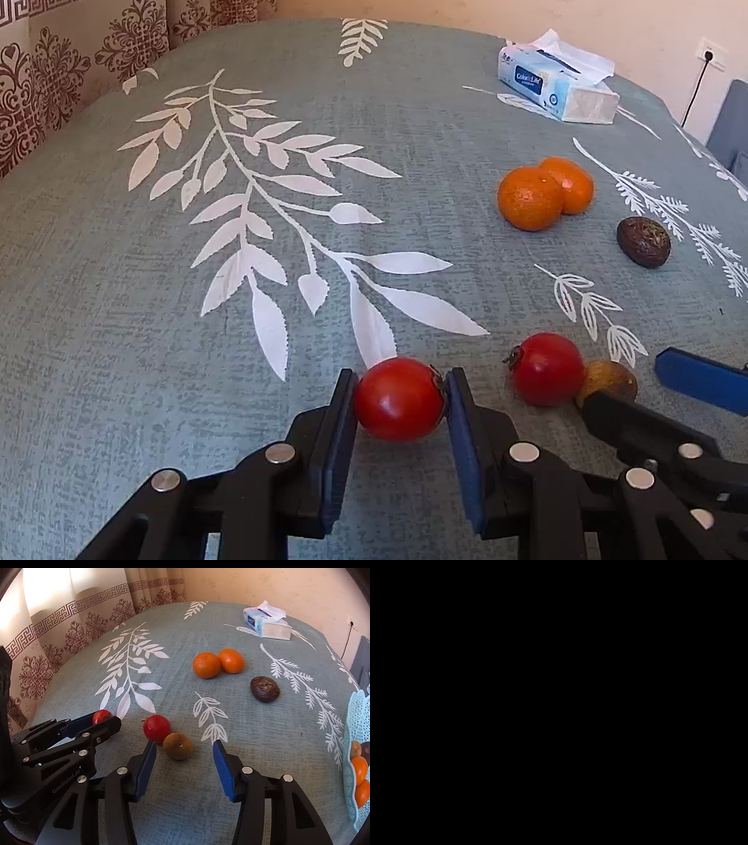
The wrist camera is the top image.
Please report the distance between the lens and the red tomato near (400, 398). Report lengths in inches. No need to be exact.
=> 4 in
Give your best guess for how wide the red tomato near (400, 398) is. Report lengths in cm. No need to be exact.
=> 3 cm
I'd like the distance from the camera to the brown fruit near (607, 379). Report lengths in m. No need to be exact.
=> 0.13 m
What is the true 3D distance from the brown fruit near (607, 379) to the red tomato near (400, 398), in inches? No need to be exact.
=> 3 in
